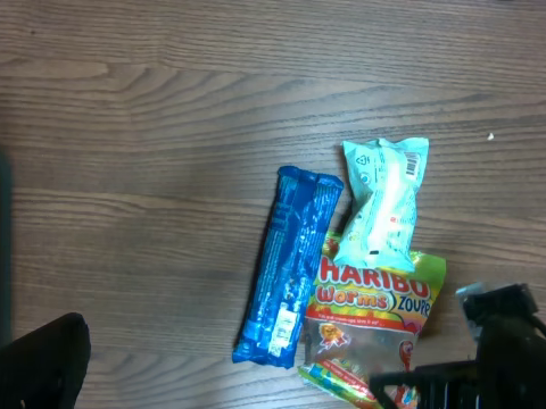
Question: From where this photo was taken, how far away is the point at (125, 76) (cm)?
Answer: about 35.0 cm

Question: How far does the point at (218, 141) sit from the point at (91, 56) (cm)?
Answer: about 14.3 cm

Question: How far off is the point at (91, 56) from whoever took this picture (cm)?
Answer: about 34.8 cm

Question: What's the z-distance of the point at (365, 332) from the camera (cm)?
Answer: about 32.4 cm

Question: Where along the depth axis is the point at (334, 195), counting from the camera (cm)?
Answer: about 34.7 cm

